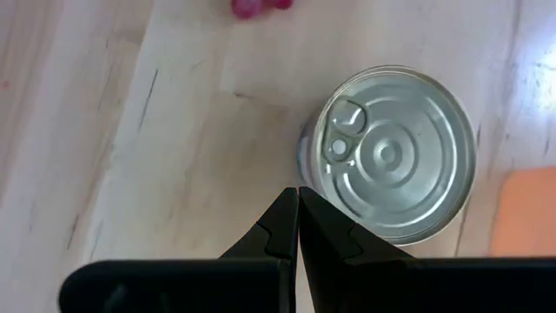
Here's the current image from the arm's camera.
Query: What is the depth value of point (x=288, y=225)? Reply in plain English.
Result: Point (x=288, y=225) has a depth from the camera of 2.9 inches.
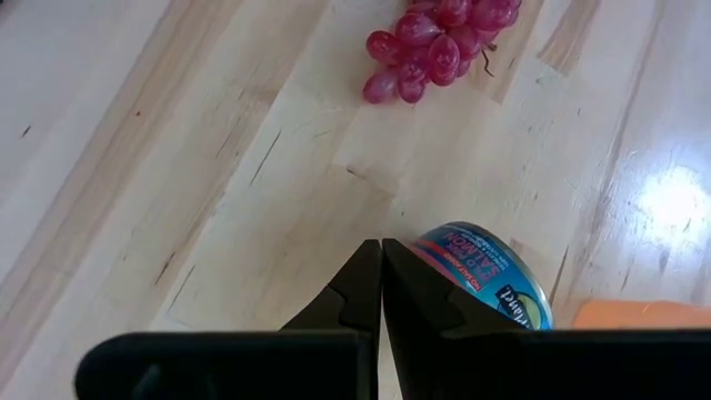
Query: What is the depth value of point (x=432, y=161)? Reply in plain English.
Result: Point (x=432, y=161) has a depth from the camera of 9.2 inches.
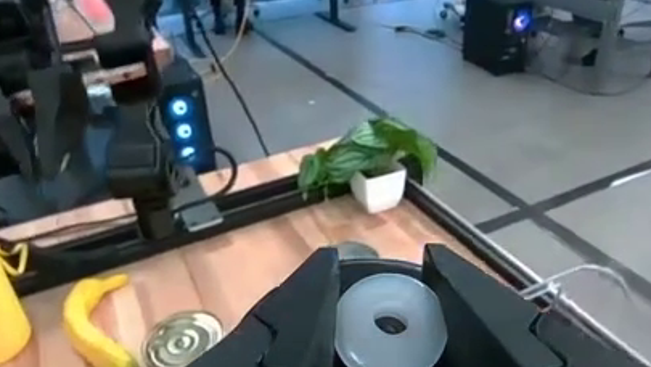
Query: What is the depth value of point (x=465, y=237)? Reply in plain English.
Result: Point (x=465, y=237) has a depth from the camera of 28.4 inches.
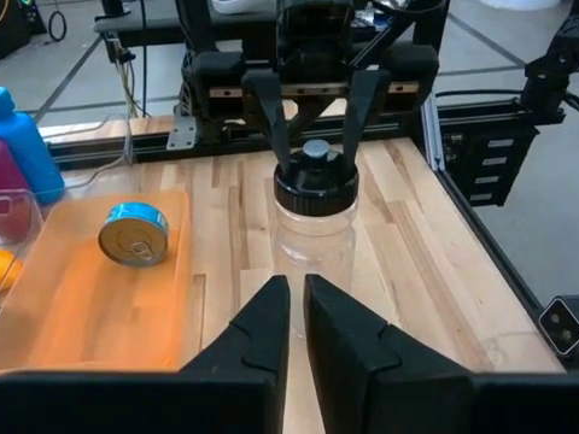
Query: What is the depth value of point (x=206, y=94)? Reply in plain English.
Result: Point (x=206, y=94) has a depth from the camera of 12.5 inches.
